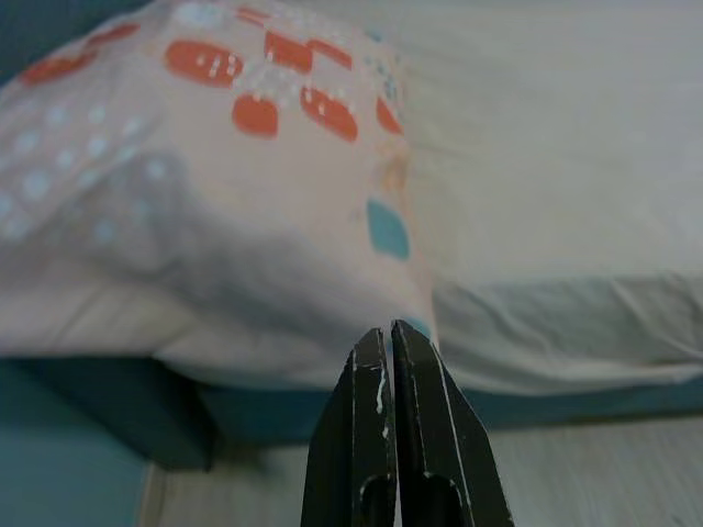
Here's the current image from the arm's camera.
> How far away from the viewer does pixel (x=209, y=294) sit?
33.9 centimetres.
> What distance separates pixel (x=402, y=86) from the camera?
66.0 centimetres or so.
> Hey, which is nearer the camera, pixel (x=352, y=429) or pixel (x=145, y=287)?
Pixel (x=352, y=429) is nearer the lens.
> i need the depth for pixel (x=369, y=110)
Roughly 49.2 centimetres.
